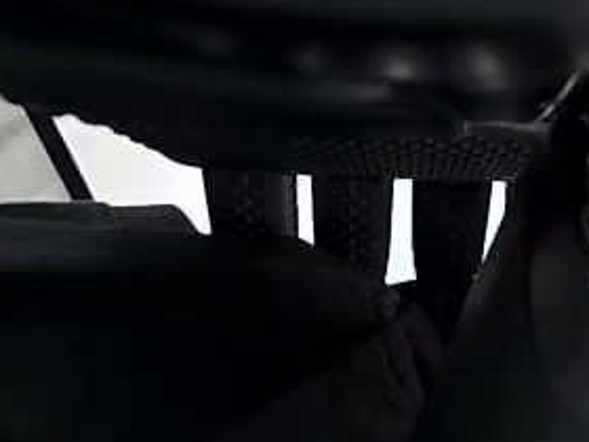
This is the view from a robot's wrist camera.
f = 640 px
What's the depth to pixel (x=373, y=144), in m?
approx. 0.088 meters

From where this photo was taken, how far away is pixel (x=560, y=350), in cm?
approx. 5.6 centimeters

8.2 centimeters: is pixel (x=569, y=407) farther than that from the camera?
no

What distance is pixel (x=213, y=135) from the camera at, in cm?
approx. 8.4 centimeters

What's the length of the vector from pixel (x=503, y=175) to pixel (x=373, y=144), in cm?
approx. 2.0 centimeters

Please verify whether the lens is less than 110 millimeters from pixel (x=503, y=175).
yes

